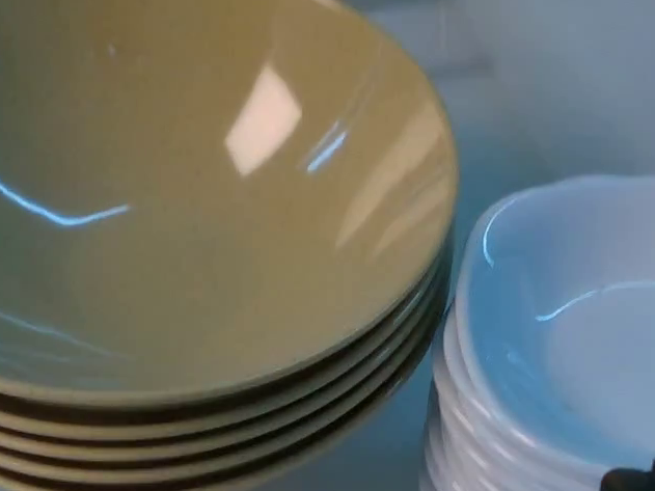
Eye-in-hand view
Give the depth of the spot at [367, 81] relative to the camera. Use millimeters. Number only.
381

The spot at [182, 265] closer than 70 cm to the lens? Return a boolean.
true

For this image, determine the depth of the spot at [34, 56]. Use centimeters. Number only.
37.9

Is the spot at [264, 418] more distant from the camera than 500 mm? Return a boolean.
false

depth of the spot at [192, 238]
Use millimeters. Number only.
386

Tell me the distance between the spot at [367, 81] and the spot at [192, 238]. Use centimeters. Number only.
9.6

